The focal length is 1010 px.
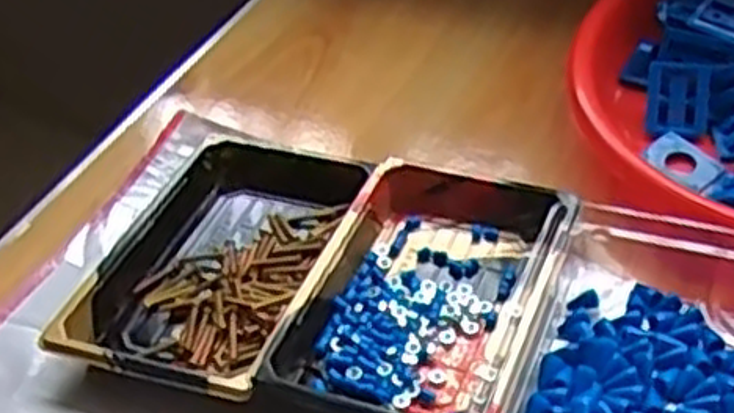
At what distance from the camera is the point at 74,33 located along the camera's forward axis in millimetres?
1203

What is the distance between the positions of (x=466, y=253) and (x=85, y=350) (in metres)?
0.19

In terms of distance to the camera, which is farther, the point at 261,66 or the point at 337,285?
the point at 261,66

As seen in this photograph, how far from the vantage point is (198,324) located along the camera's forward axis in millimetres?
497

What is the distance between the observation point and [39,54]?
1.20 m

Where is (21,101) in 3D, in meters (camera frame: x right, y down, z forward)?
(-0.395, -0.120, 1.216)

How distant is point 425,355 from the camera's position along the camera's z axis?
465 millimetres

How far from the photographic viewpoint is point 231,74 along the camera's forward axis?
68.3 centimetres

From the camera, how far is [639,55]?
611mm

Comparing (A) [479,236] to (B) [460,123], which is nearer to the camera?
(A) [479,236]

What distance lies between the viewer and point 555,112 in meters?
0.60

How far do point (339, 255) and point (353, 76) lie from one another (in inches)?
7.69

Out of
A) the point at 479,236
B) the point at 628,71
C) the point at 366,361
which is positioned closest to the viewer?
the point at 366,361

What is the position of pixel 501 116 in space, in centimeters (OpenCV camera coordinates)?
(8.2, -5.5, 61.2)

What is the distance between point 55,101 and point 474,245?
826mm

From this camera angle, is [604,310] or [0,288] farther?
[0,288]

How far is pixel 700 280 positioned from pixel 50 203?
0.36 m

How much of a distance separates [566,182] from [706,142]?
8.5cm

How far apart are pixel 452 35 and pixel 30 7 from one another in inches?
26.05

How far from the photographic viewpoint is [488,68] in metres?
0.65

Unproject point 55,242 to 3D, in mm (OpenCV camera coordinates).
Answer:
(-167, 20, 567)

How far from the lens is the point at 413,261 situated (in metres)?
0.52

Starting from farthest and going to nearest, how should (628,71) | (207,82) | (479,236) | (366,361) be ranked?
1. (207,82)
2. (628,71)
3. (479,236)
4. (366,361)
